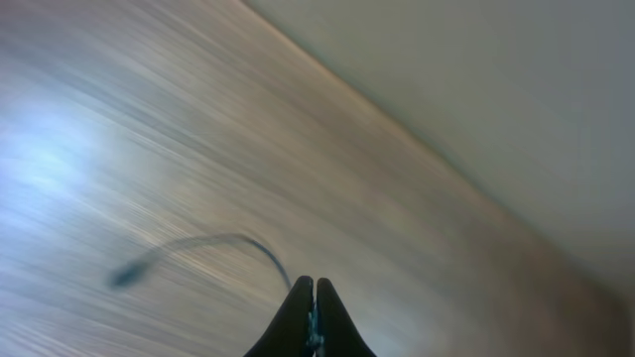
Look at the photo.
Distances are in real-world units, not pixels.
The point at (436, 126) and the point at (389, 121) are 8.4 cm apart.
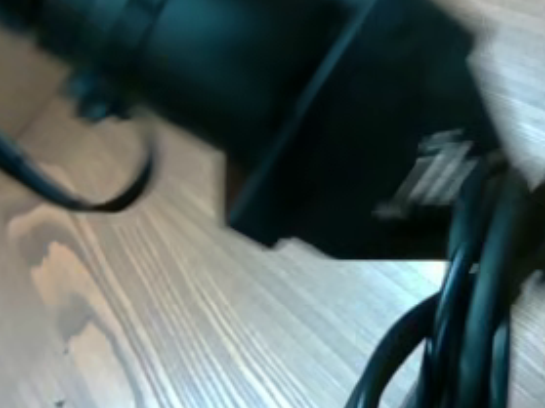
The point at (168, 246) and the point at (12, 79) are 37.3 cm apart.
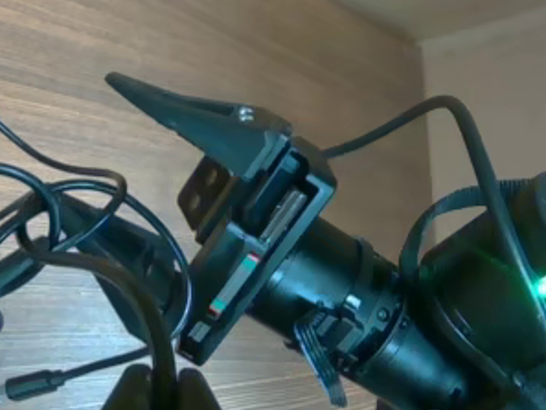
The point at (515, 81) and the point at (386, 92) are 18.6 cm apart.
